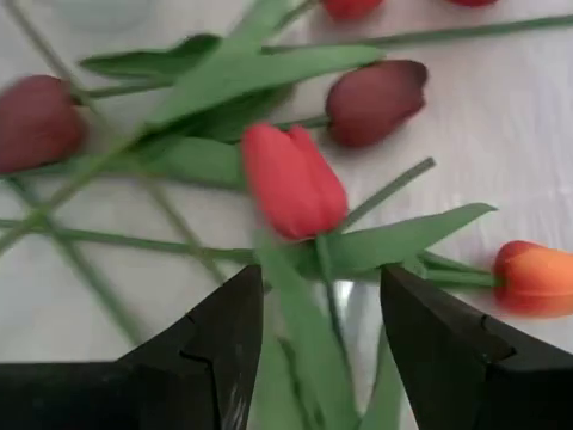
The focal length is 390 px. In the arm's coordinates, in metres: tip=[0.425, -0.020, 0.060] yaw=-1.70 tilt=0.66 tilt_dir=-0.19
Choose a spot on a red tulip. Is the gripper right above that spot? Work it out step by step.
Red tulip: pixel (293, 179)
Going straight down, the gripper lands at: (304, 300)
Error right in the image ≈ -0.007 m
Error up in the image ≈ 0.040 m
Image right, in the arm's axes = (cos(yaw), sin(yaw)) = (cos(-1.70), sin(-1.70)) = (-0.129, -0.992)
Image up, in the arm's axes = (-sin(yaw), cos(yaw)) = (0.992, -0.129)
Move = error right * image right + error up * image up = -0.007 * (-0.129, -0.992) + 0.040 * (0.992, -0.129) = (0.041, 0.002) m
Goal = tip + move = (0.425, -0.020) + (0.041, 0.002) = (0.466, -0.018) m
Distance to move = sqrt(0.041^2 + 0.002^2) = 0.041 m
Lined up (within 0.02 m)? 0.041 >= 0.02, so no
